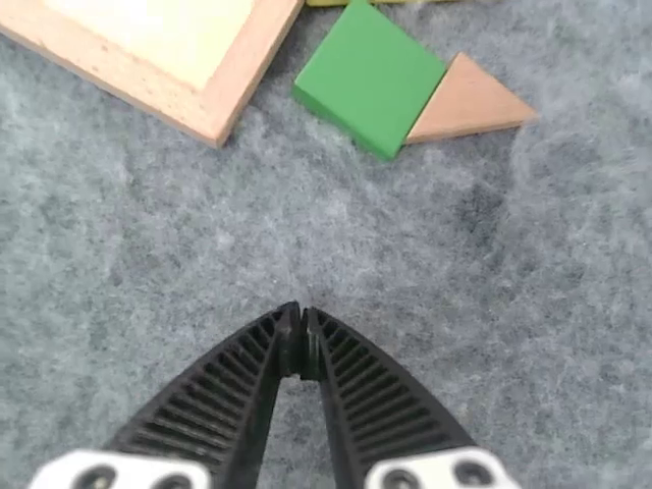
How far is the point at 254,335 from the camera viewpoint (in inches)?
4.52

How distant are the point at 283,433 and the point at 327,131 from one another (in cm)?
8.9

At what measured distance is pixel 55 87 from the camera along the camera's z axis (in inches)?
4.95

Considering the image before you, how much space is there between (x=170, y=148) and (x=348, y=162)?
0.170ft

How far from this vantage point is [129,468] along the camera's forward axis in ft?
0.233

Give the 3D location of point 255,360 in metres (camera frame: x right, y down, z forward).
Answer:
(-0.019, 0.027, 0.106)

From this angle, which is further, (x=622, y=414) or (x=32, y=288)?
(x=622, y=414)

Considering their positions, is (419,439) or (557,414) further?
(557,414)

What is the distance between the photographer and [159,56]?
129 mm

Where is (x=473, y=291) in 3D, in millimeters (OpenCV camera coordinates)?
(43, 15, 145)

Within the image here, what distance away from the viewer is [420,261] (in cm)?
14.2

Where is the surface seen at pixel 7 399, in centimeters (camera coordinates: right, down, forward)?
(-8.6, 4.0, 11.9)

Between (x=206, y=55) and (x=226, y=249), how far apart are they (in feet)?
0.182

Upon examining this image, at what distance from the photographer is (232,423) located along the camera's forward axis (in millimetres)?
87

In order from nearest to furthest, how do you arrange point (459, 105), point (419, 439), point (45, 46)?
point (419, 439) < point (45, 46) < point (459, 105)

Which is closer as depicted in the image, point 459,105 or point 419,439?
point 419,439

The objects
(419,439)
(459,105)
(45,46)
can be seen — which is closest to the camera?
(419,439)

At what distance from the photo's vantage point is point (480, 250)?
0.479 ft

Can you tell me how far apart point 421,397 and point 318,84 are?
0.289ft

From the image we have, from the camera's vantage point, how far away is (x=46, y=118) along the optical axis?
125 mm

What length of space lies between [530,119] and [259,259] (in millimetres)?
99

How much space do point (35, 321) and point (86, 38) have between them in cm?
7.6

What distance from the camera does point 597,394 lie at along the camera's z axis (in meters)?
0.152
